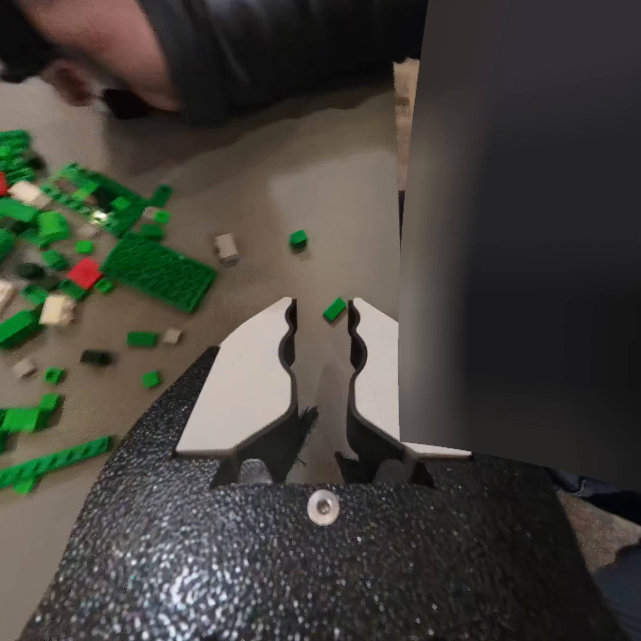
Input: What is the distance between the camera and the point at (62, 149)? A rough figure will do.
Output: The range from the camera to the point at (62, 149) is 8 inches.
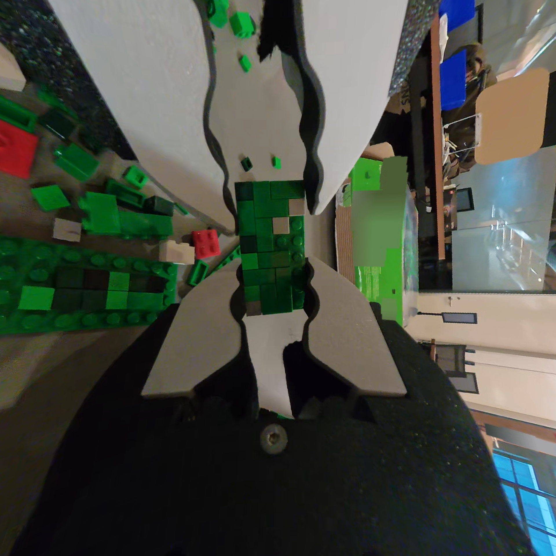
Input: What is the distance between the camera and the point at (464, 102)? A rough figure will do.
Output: The range from the camera to the point at (464, 102) is 47 inches.
